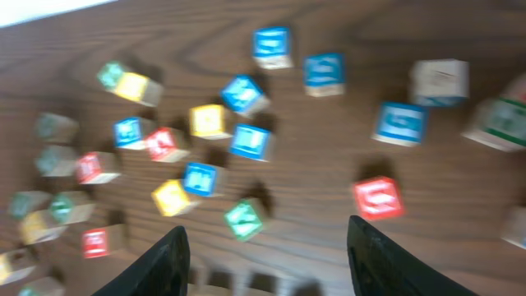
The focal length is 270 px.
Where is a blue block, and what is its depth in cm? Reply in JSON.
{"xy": [251, 141], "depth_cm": 26.0}
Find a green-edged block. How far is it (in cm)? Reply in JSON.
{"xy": [245, 219], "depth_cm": 25.3}
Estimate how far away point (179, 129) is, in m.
0.320
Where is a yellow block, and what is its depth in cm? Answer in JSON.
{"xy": [132, 85], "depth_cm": 31.1}
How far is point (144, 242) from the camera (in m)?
0.317
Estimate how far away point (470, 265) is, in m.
0.222
